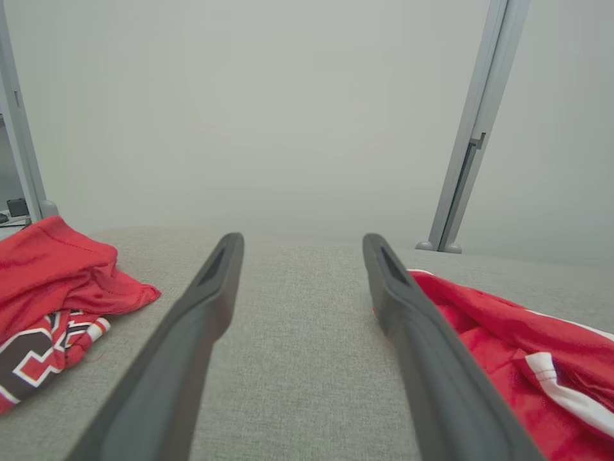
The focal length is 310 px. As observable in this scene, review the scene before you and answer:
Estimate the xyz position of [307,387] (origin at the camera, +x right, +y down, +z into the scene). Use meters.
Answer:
(0.001, 0.115, 0.232)

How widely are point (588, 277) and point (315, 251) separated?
1.233ft

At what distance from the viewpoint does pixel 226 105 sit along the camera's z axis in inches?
25.70

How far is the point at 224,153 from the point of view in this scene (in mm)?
699

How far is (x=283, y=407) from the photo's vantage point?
21.8 centimetres

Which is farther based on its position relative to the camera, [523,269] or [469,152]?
[469,152]

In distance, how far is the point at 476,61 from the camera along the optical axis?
22.57 inches

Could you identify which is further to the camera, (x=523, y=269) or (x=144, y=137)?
(x=144, y=137)

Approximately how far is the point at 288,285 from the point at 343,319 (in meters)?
0.075

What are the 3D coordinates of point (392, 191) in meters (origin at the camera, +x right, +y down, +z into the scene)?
(0.193, -0.087, 0.700)

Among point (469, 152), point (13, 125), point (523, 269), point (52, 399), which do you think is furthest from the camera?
point (13, 125)

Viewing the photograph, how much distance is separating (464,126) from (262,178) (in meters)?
0.445

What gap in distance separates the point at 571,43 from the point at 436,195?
370 millimetres

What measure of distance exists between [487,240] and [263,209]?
53.8 centimetres

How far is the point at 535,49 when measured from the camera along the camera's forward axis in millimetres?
553

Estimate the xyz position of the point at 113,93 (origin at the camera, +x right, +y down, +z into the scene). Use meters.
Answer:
(-0.418, -0.295, 0.664)

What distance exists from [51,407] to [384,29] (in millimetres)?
689

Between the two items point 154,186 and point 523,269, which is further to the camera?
point 154,186

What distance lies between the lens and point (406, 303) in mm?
76

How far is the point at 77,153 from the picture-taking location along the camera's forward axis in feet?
2.404

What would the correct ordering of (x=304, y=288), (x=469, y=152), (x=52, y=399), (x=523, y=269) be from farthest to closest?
(x=469, y=152)
(x=523, y=269)
(x=304, y=288)
(x=52, y=399)

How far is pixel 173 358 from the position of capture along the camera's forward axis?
6.4 cm

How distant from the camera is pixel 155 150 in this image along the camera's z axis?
2.332 ft
